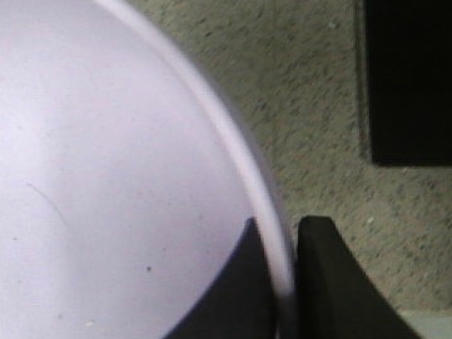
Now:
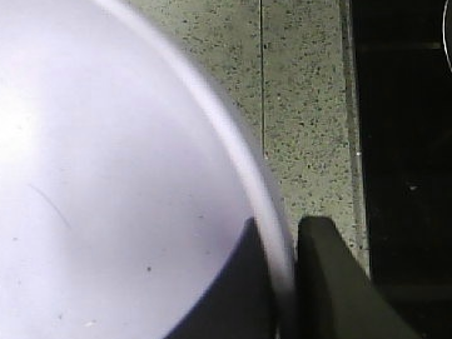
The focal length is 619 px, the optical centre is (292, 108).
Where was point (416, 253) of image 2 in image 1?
[403, 8]
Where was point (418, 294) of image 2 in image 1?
[404, 39]
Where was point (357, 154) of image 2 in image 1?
out of view
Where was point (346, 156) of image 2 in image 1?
out of view
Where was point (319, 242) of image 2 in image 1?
on the gripper
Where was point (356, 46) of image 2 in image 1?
out of view
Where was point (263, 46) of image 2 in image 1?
out of view
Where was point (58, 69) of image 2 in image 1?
moved
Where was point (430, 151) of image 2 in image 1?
out of view
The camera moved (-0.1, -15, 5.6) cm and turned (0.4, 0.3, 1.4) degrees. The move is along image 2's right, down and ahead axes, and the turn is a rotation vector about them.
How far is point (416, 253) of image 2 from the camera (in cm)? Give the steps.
Same point in image 1: (403, 8)
Lens distortion: small
Corrected for the turn = (403, 8) rotated by (-0.4, -0.3, -1.4) degrees = (397, 10)
Shift in y = 10 - 253 = -243 px
Pixels from centre = 10 - 108 = -98 px
Depth = (focal length * move down - pixels from centre * move ahead) / shift = (619 * (-15) - (-98) * 5.6) / (-243) = (-9285 - (-548.8)) / (-243) = -8736.2 / (-243) = 36.0 cm
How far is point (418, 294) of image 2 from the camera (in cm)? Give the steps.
Same point in image 1: (404, 39)
Lens distortion: small
Corrected for the turn = (404, 39) rotated by (-0.4, -0.3, -1.4) degrees = (399, 41)
Shift in y = 41 - 294 = -253 px
Pixels from centre = 41 - 108 = -67 px
Depth = (focal length * move down - pixels from centre * move ahead) / shift = (619 * (-15) - (-67) * 5.6) / (-253) = (-9285 - (-375.2)) / (-253) = -8909.8 / (-253) = 35.2 cm
